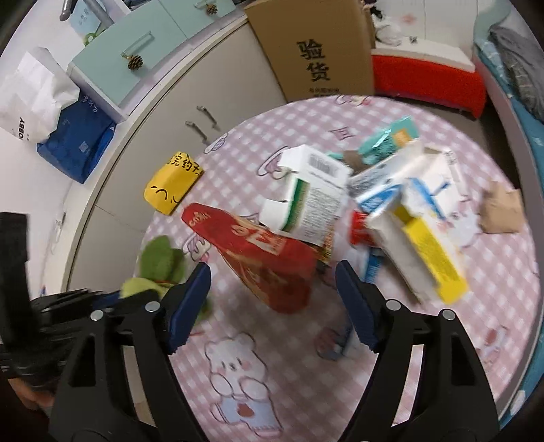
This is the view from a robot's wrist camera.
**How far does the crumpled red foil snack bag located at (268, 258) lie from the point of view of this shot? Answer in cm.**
13.9cm

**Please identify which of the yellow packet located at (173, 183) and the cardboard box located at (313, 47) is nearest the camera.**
The yellow packet

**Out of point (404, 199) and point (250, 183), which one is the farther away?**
Point (250, 183)

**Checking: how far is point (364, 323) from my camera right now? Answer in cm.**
7.0cm

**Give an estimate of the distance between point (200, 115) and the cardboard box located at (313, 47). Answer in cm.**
53.9cm

